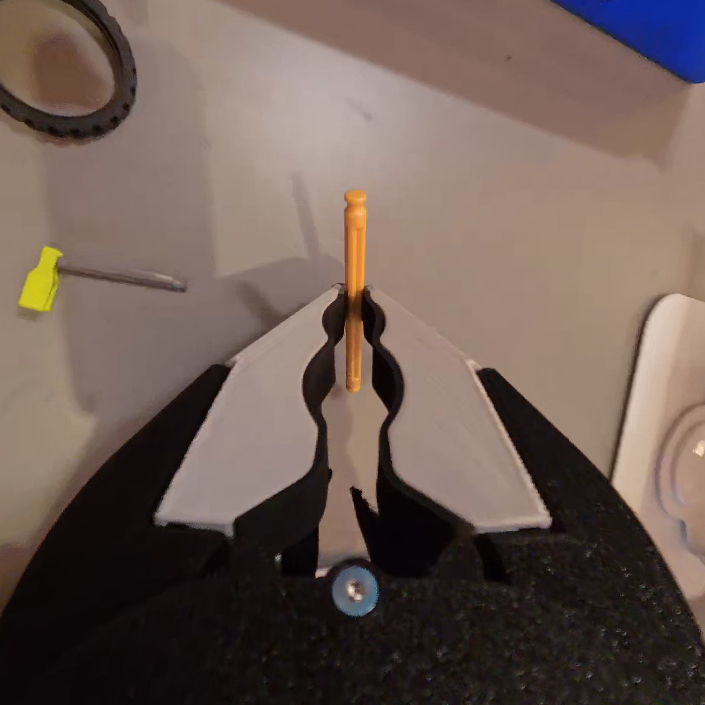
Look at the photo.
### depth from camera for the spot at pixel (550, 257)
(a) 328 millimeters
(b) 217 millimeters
(b)

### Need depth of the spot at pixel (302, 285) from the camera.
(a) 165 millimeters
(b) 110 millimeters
(a)

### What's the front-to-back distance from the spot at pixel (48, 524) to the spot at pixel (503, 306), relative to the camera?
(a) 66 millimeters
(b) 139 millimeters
(a)

